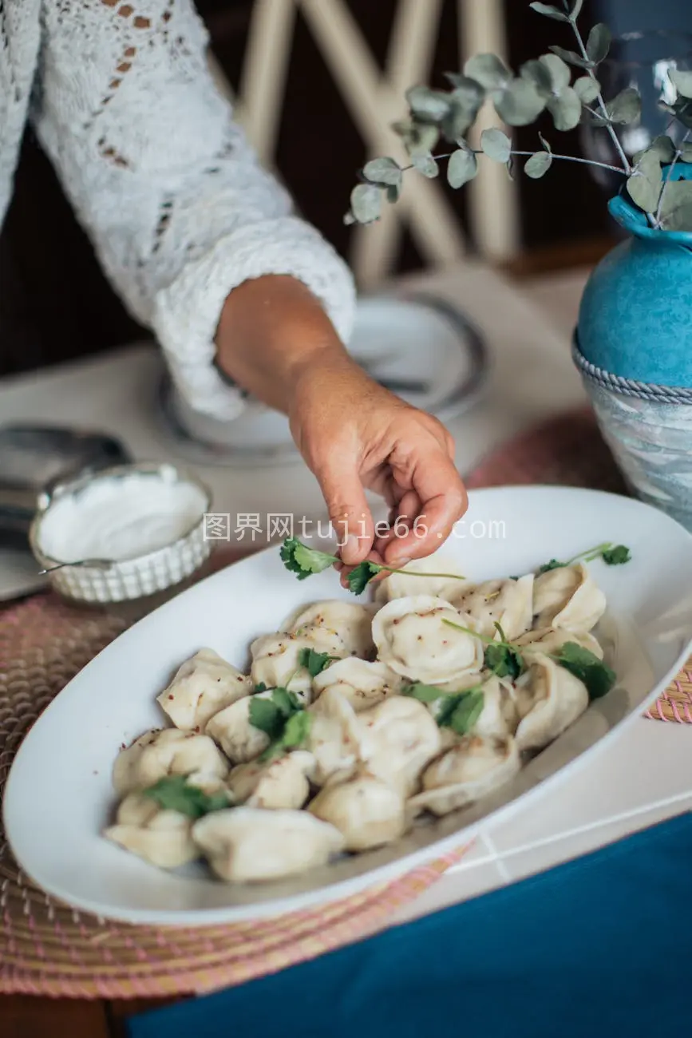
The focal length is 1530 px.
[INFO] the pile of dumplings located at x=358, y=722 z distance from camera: 26.6 inches
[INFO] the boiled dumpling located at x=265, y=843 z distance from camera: 24.8 inches
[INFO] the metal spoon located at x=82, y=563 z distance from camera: 31.3 inches
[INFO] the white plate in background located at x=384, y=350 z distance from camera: 42.1 inches
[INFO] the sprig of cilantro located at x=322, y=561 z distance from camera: 29.9 inches
